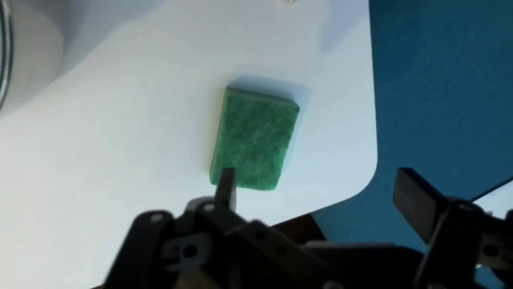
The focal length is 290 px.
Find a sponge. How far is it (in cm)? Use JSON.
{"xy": [256, 141], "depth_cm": 24.7}
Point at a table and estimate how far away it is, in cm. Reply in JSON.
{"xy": [120, 160], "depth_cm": 25.1}
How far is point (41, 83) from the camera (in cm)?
21.3
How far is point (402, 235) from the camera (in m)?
0.607
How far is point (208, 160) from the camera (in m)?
0.267
